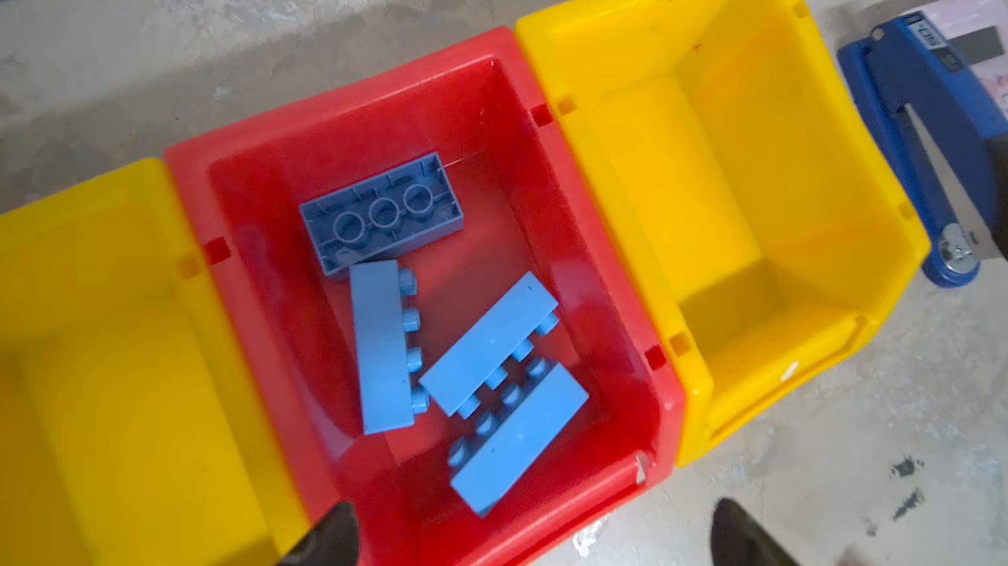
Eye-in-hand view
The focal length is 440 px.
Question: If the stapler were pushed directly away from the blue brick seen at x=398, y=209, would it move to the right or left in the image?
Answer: right

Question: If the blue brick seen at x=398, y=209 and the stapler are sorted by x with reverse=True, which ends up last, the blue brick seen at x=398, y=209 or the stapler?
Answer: the blue brick

